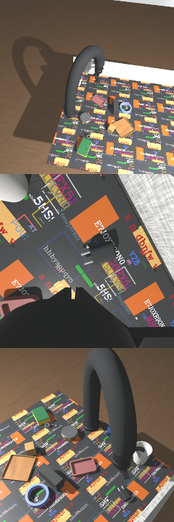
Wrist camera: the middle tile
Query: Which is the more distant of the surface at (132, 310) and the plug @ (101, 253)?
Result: The more distant is the surface at (132, 310).
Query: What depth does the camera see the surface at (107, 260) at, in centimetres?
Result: I'd estimate 21.8 centimetres.
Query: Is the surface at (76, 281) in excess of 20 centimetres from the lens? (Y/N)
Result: Y
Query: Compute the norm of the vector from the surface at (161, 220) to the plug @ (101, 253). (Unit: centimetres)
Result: Roughly 10.6 centimetres.
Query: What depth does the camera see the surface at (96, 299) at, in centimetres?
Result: Maybe 25.8 centimetres.
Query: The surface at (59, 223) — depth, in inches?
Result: Around 8.5 inches.
